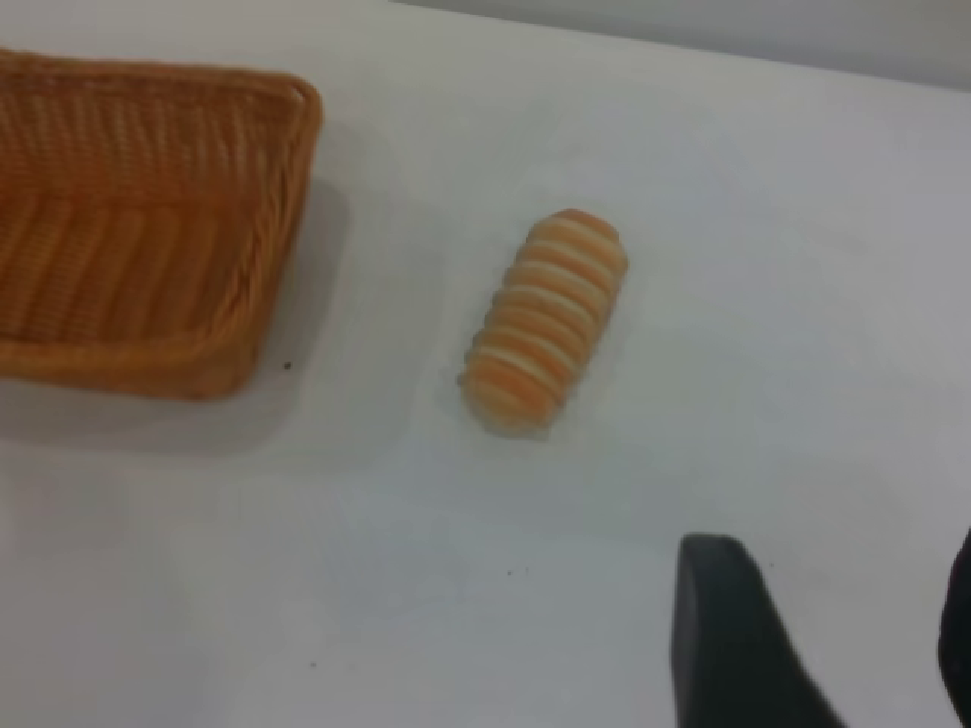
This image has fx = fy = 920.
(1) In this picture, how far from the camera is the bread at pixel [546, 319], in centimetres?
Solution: The depth is 49.7 centimetres.
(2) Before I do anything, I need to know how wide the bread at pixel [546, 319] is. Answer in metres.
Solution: Around 0.064 metres, I'd say.
